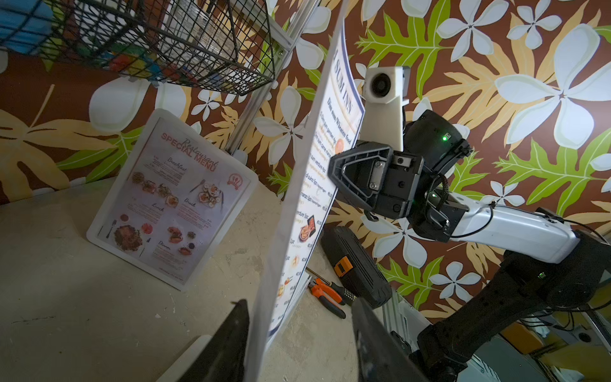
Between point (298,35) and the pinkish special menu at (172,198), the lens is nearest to the pinkish special menu at (172,198).
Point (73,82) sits 29 cm from the camera.
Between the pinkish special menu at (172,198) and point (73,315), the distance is 17 cm.
